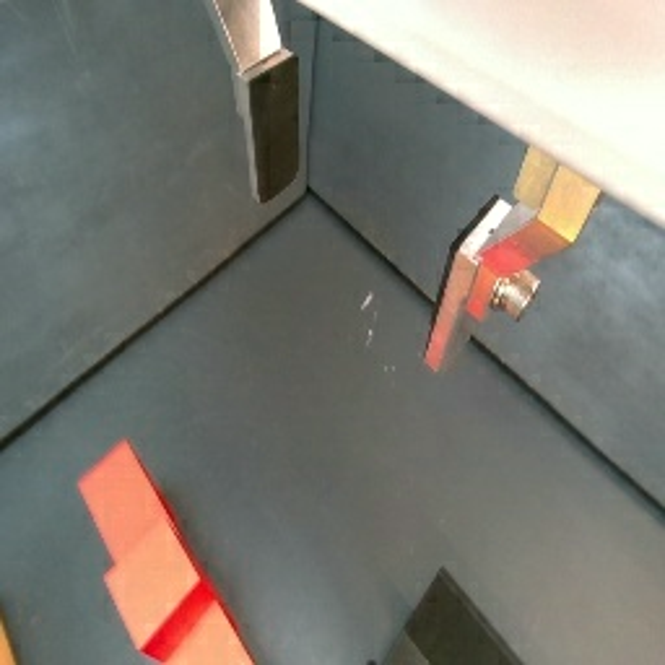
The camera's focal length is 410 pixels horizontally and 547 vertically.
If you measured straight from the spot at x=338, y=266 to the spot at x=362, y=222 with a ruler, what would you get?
4.3 cm

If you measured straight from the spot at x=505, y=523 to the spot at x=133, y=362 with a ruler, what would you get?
30.8 cm

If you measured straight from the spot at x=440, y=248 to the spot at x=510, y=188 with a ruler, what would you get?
7.1 cm

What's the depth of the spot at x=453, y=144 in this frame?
33.2 cm

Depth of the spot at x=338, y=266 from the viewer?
39.9 cm

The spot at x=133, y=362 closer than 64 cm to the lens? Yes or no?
yes

